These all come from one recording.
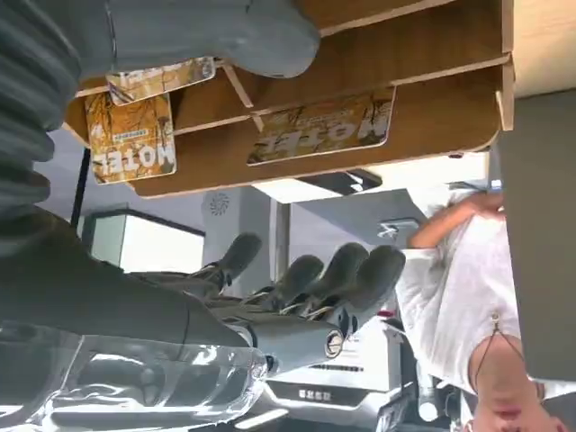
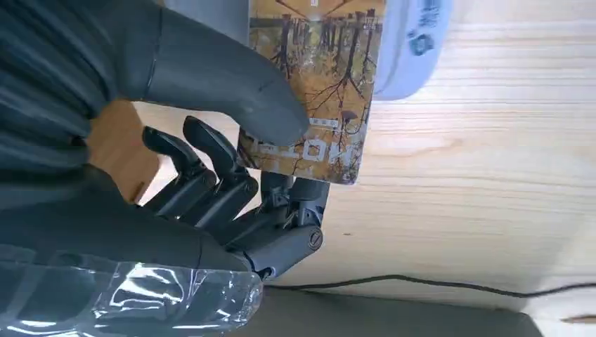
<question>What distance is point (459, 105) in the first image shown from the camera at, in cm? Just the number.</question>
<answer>16</answer>
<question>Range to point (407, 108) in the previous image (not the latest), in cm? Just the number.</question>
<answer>17</answer>
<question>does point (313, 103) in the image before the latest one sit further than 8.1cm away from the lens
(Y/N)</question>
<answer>Y</answer>
